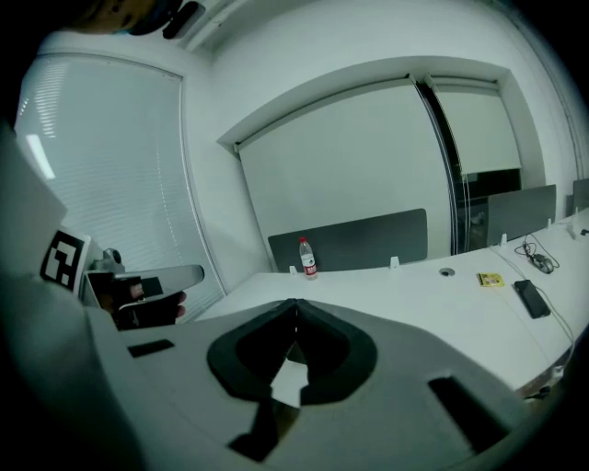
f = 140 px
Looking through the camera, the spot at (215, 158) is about 828 millimeters away.
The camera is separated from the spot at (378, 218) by 542 millimeters.
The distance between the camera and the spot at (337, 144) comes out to 688 millimeters.
